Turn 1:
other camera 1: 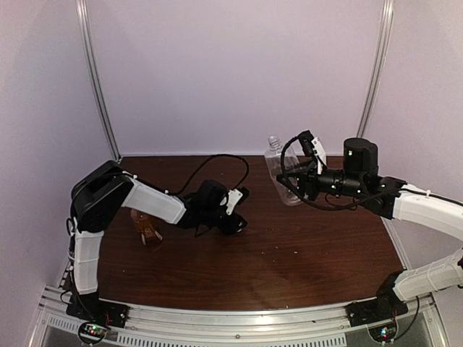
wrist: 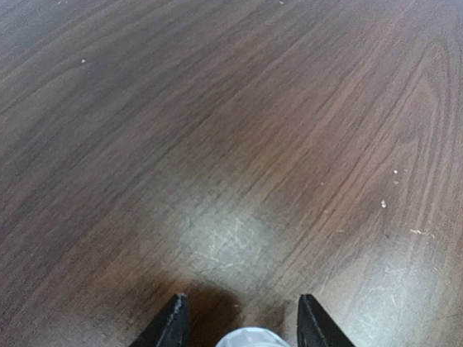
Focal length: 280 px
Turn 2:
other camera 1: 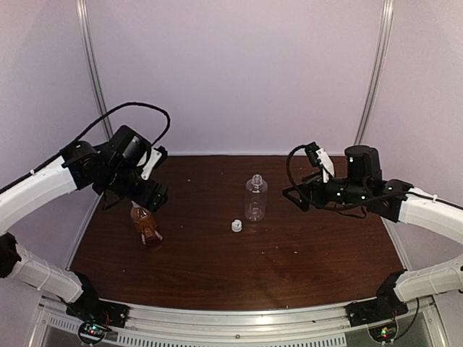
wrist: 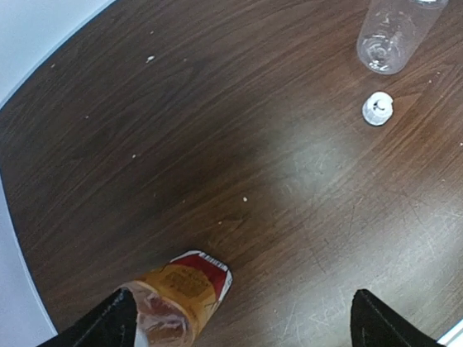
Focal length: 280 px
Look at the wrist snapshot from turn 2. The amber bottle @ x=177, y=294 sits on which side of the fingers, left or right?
Left.

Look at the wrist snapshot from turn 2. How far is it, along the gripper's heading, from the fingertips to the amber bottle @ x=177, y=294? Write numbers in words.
Six centimetres.

